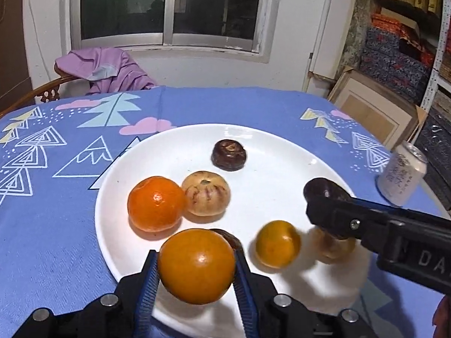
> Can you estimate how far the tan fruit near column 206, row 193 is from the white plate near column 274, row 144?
Approx. 14.4 cm
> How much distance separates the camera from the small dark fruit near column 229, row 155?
Approx. 25.5 cm
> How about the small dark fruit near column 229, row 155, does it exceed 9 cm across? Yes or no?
No
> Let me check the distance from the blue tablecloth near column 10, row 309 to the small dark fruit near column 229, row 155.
Approx. 26.9 cm
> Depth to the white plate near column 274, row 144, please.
Approx. 27.8 cm
